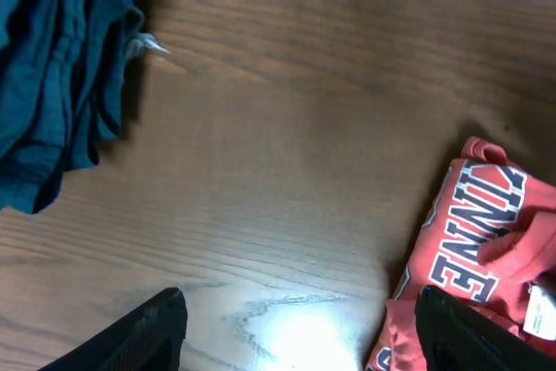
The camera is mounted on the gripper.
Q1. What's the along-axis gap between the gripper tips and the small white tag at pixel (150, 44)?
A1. 25.1 centimetres

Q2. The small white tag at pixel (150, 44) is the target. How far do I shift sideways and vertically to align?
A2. Left by 13.6 centimetres, up by 5.5 centimetres

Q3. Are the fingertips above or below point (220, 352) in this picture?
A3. Above

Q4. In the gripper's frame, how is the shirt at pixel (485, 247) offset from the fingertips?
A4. Right by 12.5 centimetres, down by 6.5 centimetres, forward by 11.4 centimetres

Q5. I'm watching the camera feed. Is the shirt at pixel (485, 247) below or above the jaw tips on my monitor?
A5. Above

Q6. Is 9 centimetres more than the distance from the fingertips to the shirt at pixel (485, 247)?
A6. No

